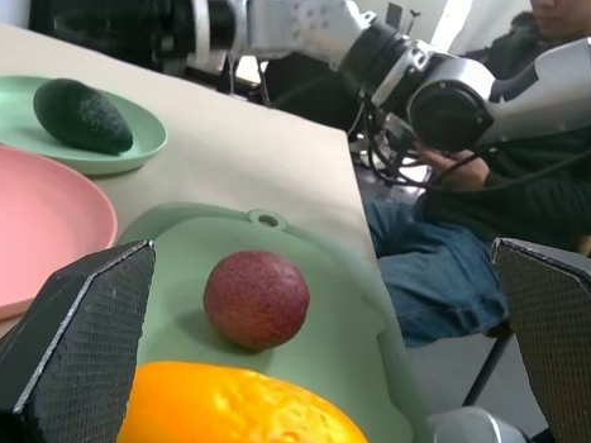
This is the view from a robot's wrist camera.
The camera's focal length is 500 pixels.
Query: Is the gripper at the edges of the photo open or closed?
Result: The gripper is open, with its two fingers wide apart.
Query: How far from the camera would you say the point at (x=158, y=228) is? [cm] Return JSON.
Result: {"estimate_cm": 36.3}
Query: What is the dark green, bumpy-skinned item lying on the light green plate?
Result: It looks like an avocado.
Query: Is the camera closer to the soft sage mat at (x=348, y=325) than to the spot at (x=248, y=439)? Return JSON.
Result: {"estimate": false}
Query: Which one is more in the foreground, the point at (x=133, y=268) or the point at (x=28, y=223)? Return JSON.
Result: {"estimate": "point at (x=133, y=268)"}
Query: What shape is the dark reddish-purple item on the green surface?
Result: Round, like a ball
